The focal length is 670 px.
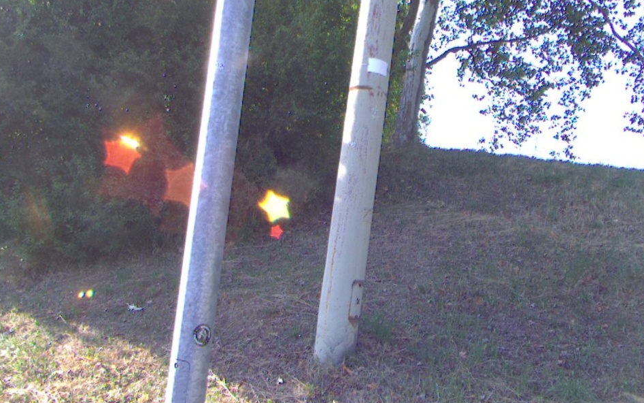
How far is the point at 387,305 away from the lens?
22.5 feet

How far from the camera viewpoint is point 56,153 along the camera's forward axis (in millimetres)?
9641

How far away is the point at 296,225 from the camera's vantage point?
10399 millimetres

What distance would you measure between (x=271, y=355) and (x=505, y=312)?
2.41 metres

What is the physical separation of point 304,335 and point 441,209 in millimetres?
4955

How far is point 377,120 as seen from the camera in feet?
18.9

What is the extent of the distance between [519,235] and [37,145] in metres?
6.68

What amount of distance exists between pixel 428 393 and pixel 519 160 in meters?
8.87

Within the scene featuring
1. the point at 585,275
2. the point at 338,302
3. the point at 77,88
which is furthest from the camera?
the point at 77,88

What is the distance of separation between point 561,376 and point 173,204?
19.9 ft

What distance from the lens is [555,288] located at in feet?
23.3

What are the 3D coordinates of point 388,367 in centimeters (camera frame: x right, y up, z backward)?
(56, -133, -544)

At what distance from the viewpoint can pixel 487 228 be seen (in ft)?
30.6

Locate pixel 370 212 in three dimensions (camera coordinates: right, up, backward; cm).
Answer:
(42, -9, -569)

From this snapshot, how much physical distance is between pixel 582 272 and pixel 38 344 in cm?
578

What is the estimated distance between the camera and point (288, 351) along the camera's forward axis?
583 cm

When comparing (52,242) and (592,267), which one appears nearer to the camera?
(592,267)

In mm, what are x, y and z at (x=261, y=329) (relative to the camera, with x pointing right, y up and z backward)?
(-567, -1169, -6361)

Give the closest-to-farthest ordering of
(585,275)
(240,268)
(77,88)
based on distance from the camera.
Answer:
1. (585,275)
2. (240,268)
3. (77,88)

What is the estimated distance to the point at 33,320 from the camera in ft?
24.1

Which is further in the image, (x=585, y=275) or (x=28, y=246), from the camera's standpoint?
(x=28, y=246)

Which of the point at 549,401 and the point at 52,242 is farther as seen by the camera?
the point at 52,242

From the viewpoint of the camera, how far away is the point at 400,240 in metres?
9.25
